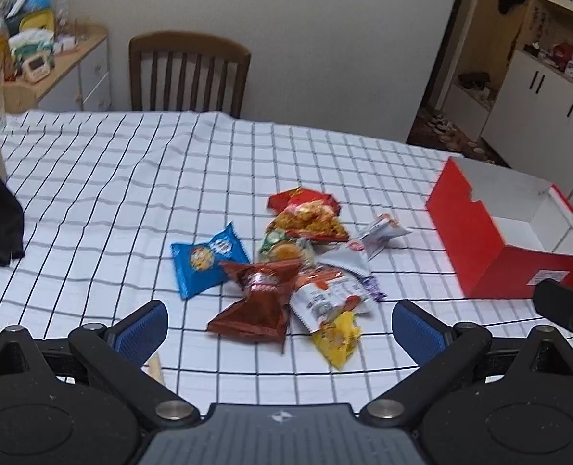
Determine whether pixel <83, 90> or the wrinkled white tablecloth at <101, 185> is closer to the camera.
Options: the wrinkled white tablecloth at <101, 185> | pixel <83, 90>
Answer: the wrinkled white tablecloth at <101, 185>
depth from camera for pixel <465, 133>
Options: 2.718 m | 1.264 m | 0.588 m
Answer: 2.718 m
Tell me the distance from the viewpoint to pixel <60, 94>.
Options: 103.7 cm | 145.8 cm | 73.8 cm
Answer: 73.8 cm
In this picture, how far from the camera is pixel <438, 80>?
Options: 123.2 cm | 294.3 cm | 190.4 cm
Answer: 294.3 cm
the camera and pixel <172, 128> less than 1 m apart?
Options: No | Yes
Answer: Yes
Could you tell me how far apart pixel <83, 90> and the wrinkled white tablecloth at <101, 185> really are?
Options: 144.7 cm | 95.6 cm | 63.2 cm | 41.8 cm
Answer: 63.2 cm
